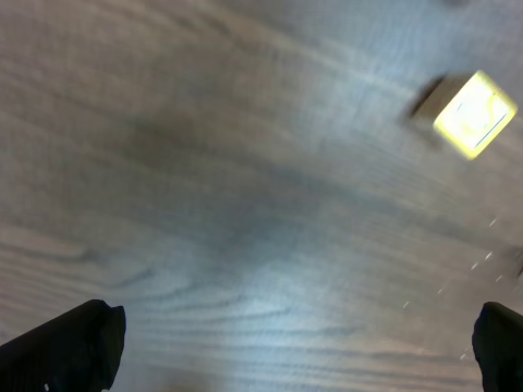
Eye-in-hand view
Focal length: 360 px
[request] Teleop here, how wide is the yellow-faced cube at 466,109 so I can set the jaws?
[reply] 4.1 centimetres.
